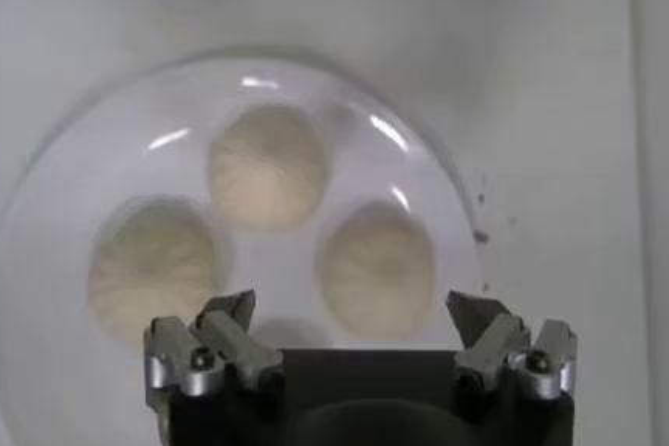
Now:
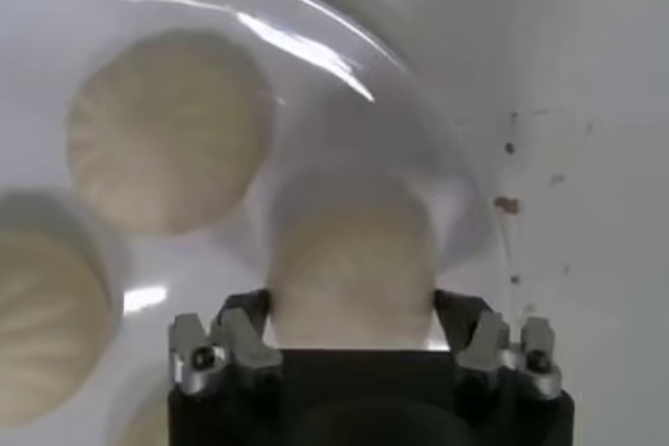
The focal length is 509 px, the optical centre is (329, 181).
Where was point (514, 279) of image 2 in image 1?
[486, 287]
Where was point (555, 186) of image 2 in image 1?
[511, 225]
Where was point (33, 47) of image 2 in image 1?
[184, 108]
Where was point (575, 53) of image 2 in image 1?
[524, 138]
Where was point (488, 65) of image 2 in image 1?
[467, 142]
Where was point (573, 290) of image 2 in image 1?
[524, 299]
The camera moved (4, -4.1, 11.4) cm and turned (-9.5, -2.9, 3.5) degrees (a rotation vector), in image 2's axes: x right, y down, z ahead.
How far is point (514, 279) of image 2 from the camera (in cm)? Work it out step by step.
Same point in image 1: (486, 287)
Lens distortion: small
Corrected for the turn = (486, 287) rotated by (9.5, 2.9, -3.5) degrees = (515, 192)
Disparity in y = 192 − 279 = -87 px
Pixels from centre = 192 − 181 = 11 px
Depth = (focal length × move down − pixels from centre × move ahead) / disparity = (509 × (-4.1) − 11 × 11.4) / (-87) = (-2086.9 − 125.4) / (-87) = -2212.3 / (-87) = 25.4 cm
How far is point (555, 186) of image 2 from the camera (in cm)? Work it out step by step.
Same point in image 1: (511, 225)
Lens distortion: small
Corrected for the turn = (511, 225) rotated by (9.5, 2.9, -3.5) degrees = (541, 128)
Disparity in y = 128 − 186 = -58 px
Pixels from centre = 128 − 181 = -53 px
Depth = (focal length × move down − pixels from centre × move ahead) / disparity = (509 × (-4.1) − (-53) × 11.4) / (-58) = (-2086.9 − (-604.2)) / (-58) = -1482.7 / (-58) = 25.6 cm
